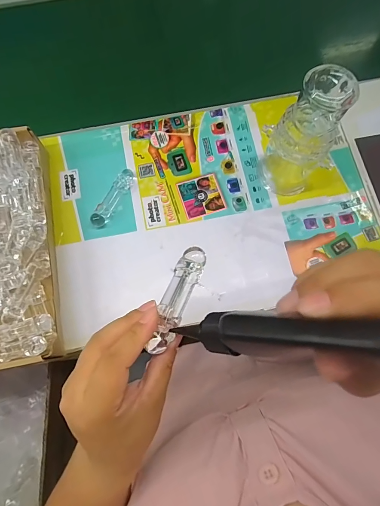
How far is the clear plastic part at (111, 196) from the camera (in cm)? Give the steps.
Edges: (132, 171), (94, 227)
Real size ≈ 9.8 cm
Size in pixels = √((132 − 94)² + (227 − 171)²) = 68 px
Focal length ≈ 310 px
Depth = focal length × real size ÷ size in pixels = 310 × 9.8 ÷ 68 = 44.7 cm
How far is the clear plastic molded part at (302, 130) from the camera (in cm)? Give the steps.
Edges: (353, 74), (265, 188)
Real size ≈ 18.0 cm
Size in pixels = √((353 − 265)² + (188 − 74)²) = 144 px
Depth = focal length × real size ÷ size in pixels = 310 × 18.0 ÷ 144 = 38.8 cm
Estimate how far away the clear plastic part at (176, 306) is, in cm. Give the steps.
Edges: (198, 247), (152, 355)
Real size ≈ 9.3 cm
Size in pixels = √((198 − 152)² + (355 − 247)²) = 117 px
Depth = focal length × real size ÷ size in pixels = 310 × 9.3 ÷ 117 = 24.6 cm
